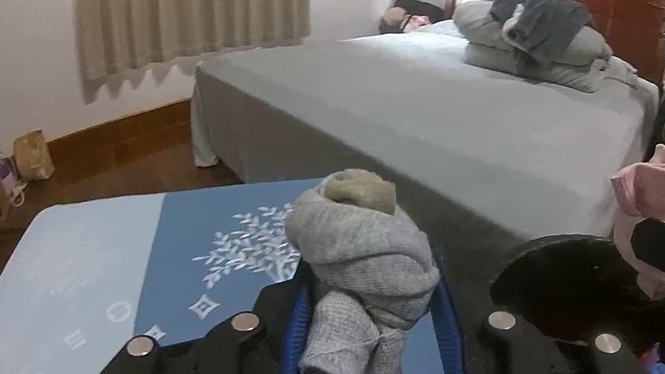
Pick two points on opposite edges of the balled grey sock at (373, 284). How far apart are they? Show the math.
Real span ≈ 3.5 cm
Opposite edges: (316, 290), (439, 279)
Span in pixels = sqrt((439 - 316)^2 + (290 - 279)^2) = 123 px
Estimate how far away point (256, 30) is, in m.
2.090
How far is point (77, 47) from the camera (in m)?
1.392
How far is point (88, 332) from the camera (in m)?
0.258
